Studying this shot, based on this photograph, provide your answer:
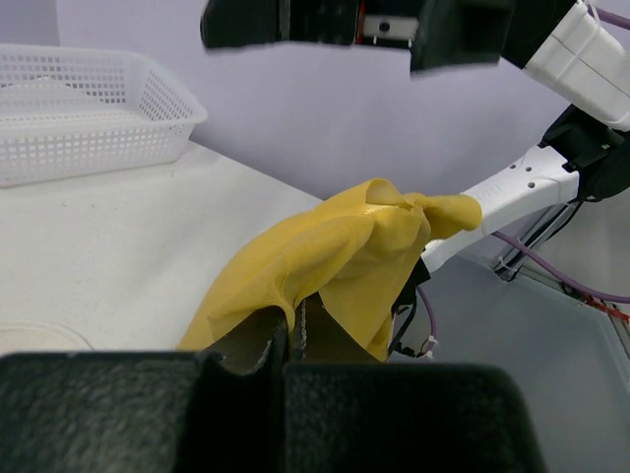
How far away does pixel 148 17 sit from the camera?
27.47 inches

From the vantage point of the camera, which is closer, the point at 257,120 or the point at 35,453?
the point at 35,453

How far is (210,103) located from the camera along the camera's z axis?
0.763 metres

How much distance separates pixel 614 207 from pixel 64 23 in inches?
43.16

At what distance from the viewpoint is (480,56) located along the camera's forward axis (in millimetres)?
165

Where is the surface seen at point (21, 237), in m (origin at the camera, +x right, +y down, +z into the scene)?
(-0.366, -0.001, 0.477)

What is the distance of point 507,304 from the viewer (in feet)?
2.297

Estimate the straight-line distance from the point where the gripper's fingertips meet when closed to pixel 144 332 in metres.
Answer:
0.357

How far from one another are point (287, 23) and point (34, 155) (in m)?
0.462

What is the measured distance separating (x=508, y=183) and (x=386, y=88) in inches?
12.20

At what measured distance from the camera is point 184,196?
0.637 m

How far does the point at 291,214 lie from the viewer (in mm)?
695

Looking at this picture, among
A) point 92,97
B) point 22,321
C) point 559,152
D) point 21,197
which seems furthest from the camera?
point 92,97

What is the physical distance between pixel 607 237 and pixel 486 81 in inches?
15.34

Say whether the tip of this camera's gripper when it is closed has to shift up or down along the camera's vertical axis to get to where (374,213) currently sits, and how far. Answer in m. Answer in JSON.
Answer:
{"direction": "up", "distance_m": 0.026}

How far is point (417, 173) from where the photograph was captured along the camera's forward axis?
28.75 inches

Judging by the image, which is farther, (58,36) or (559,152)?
(58,36)

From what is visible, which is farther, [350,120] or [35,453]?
[350,120]

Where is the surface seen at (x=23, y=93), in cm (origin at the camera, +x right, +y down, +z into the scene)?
(-49.7, -25.0, 65.2)

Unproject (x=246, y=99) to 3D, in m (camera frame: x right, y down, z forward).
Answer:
(-0.128, -0.268, 0.736)

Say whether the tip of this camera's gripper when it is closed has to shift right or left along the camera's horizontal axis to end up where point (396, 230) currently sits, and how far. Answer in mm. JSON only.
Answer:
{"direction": "right", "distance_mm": 35}

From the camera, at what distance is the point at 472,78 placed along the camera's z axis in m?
0.612

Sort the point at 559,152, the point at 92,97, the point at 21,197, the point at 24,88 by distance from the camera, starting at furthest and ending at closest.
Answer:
the point at 92,97
the point at 24,88
the point at 21,197
the point at 559,152

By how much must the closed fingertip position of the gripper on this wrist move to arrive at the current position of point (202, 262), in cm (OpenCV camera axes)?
(-15.1, 1.6, 39.5)

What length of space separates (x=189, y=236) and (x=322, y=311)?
505mm

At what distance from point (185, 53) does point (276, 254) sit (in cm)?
73.3

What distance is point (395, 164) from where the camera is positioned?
0.732 m
